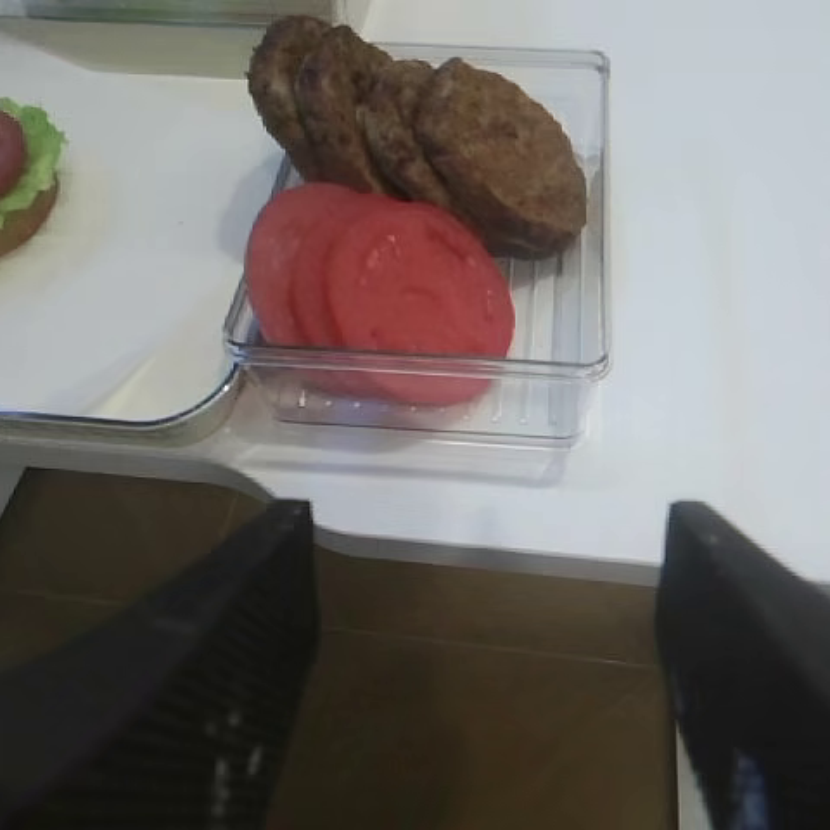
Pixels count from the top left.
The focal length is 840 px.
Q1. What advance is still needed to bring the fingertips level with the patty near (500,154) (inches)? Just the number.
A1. 10.7

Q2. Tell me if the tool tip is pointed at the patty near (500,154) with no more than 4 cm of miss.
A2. yes

